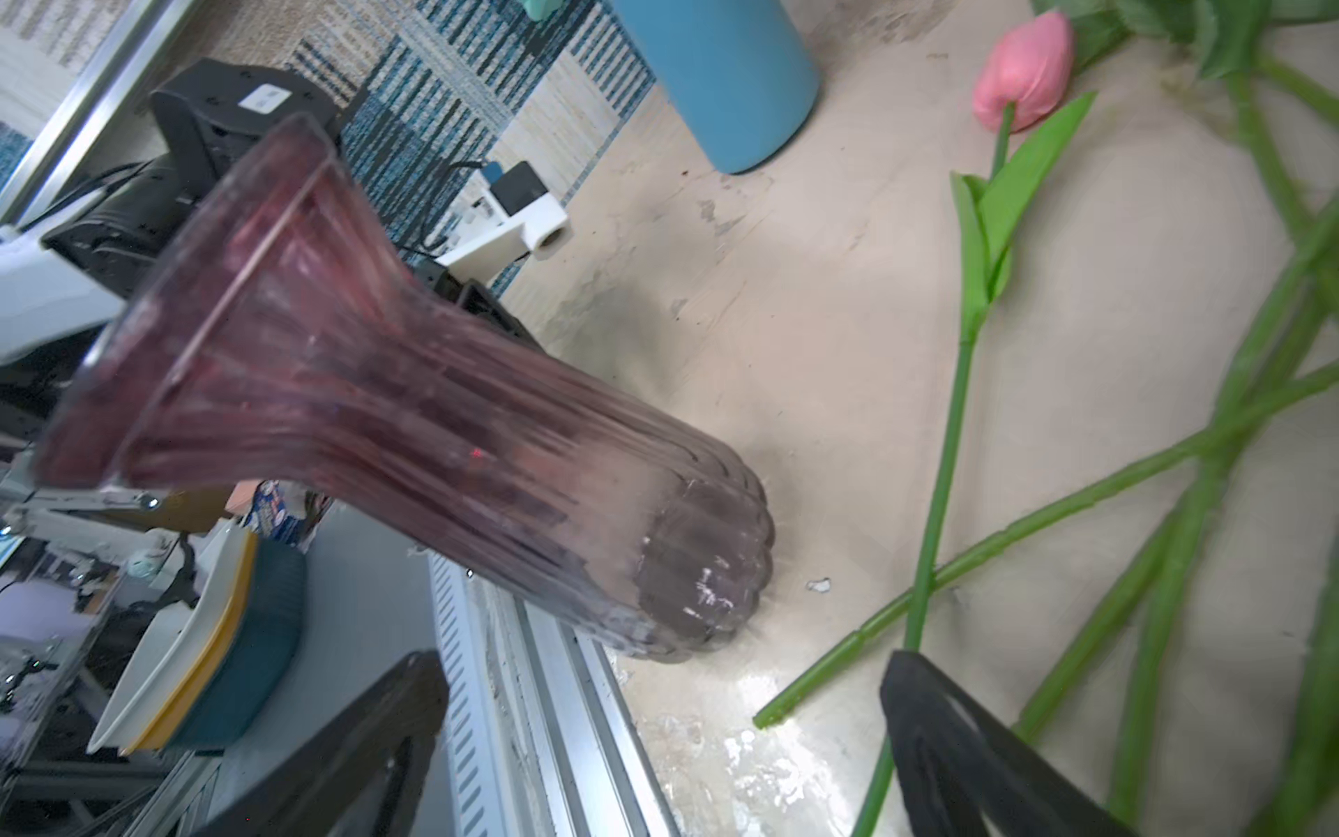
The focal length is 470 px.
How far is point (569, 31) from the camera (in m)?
0.63
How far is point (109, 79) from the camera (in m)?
0.46
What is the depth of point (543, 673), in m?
0.29
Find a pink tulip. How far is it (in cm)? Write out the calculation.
Location: (1025, 77)
Edge pixels: (990, 55), (1065, 89)
Size in pixels = √((1065 - 990)² + (89 - 55)²) = 82 px
True size ≈ 3.6 cm
Depth = focal length × true size / size in pixels = 470 × 3.6 / 82 = 20.6 cm
